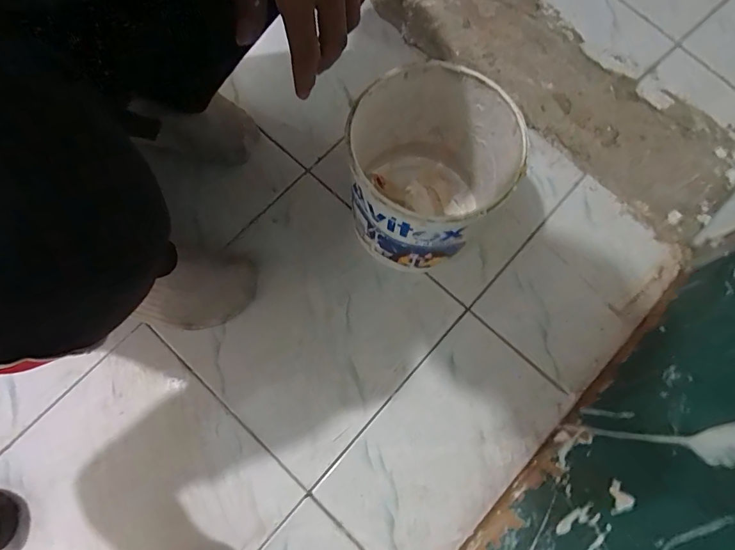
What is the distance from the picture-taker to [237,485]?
0.488 meters

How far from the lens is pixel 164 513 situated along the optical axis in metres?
0.477

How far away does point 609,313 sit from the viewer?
0.554m

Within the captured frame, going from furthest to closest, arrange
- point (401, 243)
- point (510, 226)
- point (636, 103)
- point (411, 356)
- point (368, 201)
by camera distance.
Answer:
point (636, 103)
point (510, 226)
point (411, 356)
point (401, 243)
point (368, 201)

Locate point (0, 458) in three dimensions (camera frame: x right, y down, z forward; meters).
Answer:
(-0.434, 0.217, 0.493)

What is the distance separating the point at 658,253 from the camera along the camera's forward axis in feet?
1.915

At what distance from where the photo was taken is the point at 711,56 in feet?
2.259

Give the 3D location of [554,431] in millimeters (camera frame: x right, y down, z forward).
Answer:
(228, 191, 509)

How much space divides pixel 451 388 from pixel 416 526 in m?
0.161

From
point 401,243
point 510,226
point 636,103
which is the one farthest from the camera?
point 636,103

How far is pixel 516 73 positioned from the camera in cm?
66.2

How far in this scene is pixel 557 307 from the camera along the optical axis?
1.817ft

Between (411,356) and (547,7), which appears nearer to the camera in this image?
(411,356)

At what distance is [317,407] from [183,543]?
0.672 feet

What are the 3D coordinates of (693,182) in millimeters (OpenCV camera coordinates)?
(477, -136, 611)

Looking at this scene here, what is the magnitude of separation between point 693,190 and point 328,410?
602 millimetres

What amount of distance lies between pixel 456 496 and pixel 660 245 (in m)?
0.442

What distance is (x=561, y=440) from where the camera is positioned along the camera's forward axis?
463 mm

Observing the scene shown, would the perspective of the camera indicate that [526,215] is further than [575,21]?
No

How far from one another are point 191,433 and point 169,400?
0.050 metres

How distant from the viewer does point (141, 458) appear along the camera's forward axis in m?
0.498

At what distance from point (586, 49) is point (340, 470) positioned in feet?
2.469

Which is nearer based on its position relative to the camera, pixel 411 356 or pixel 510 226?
pixel 411 356
